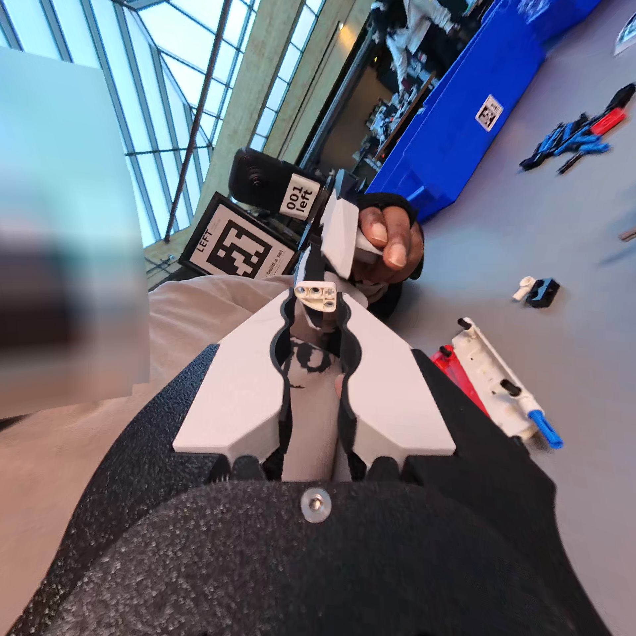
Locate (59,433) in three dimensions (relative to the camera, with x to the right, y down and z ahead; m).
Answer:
(-0.207, 0.093, 0.214)

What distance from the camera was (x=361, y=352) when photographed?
92 mm

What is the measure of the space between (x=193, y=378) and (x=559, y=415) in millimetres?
158

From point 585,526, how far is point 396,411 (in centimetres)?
9.5

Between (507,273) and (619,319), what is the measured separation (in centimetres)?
9.0

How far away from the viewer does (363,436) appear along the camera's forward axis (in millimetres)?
70

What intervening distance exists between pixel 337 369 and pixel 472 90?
42.5cm

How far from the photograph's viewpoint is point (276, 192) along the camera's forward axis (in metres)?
0.250

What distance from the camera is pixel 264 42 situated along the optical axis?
13.934 ft

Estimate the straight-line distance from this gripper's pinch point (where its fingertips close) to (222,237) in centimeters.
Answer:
76.4

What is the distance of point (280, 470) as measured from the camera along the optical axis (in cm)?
24.5

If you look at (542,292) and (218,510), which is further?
(542,292)

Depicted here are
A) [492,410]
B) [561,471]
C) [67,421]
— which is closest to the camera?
[561,471]

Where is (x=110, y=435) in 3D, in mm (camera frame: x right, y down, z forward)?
(-170, 96, 218)

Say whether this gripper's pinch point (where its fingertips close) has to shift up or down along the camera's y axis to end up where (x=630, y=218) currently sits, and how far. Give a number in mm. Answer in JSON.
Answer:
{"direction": "up", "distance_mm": 40}

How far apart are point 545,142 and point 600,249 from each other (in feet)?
0.578

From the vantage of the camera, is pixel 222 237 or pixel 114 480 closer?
pixel 114 480

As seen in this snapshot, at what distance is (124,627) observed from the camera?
37 mm

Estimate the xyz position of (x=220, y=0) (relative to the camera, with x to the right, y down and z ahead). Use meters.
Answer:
(-1.652, -5.391, 4.535)

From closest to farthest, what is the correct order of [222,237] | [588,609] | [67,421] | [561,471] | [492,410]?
[588,609] → [561,471] → [492,410] → [67,421] → [222,237]

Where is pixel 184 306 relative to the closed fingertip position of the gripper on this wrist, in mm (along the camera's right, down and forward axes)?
(-182, -1, 212)

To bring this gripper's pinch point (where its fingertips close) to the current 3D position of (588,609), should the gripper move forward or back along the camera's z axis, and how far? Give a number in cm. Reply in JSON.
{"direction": "back", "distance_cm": 11.1}

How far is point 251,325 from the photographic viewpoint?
4.12 inches

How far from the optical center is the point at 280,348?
0.098 meters

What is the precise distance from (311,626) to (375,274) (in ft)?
0.799

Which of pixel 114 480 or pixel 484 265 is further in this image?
pixel 484 265

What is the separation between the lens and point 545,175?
236 mm
